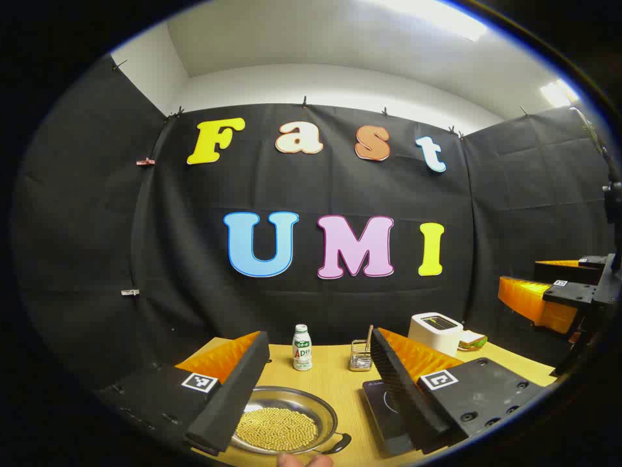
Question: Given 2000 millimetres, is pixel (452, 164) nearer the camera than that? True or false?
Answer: true

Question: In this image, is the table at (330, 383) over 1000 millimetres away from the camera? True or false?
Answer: false

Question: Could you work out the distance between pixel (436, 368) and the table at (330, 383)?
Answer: 608 millimetres

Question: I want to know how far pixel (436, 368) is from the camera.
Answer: 63 millimetres

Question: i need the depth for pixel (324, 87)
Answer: 1042 millimetres

